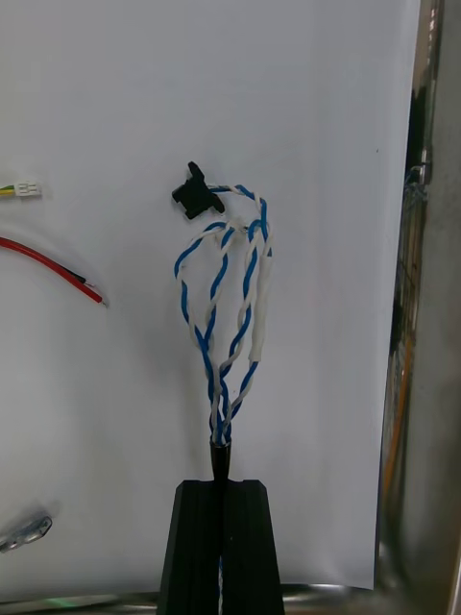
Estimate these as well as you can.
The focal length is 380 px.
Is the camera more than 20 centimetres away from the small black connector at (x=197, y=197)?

no

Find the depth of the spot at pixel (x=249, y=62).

Approximately 9.4 centimetres.

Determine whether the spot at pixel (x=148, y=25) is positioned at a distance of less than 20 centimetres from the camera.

yes

